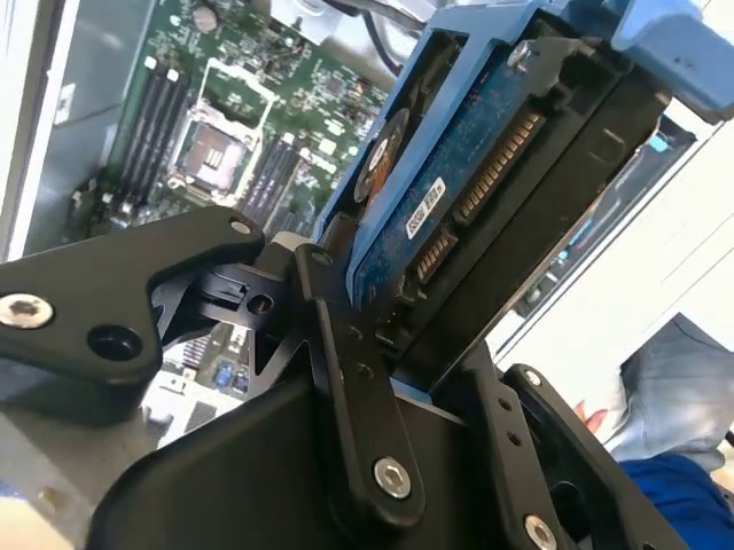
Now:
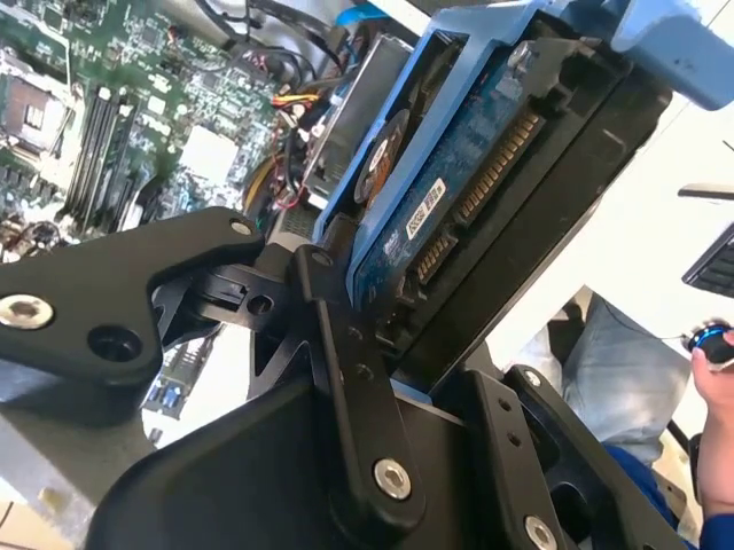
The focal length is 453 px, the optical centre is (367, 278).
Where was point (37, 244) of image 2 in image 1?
hidden
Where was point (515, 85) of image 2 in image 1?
moved
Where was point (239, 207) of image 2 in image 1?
hidden
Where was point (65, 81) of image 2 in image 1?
[254, 127]
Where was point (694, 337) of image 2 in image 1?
out of view
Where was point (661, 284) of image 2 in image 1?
out of view
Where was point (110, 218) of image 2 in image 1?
hidden
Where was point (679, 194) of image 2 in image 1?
out of view
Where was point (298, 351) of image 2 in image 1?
on the gripper
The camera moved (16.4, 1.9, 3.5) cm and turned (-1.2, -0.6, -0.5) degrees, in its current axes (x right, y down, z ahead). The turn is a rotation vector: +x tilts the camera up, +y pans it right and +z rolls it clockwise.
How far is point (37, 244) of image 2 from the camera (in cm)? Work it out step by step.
In image 1: hidden, so can't triangulate
Estimated depth: about 48.8 cm
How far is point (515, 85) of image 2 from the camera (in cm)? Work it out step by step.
In image 1: it moved, so can't triangulate
Estimated depth: about 8.9 cm
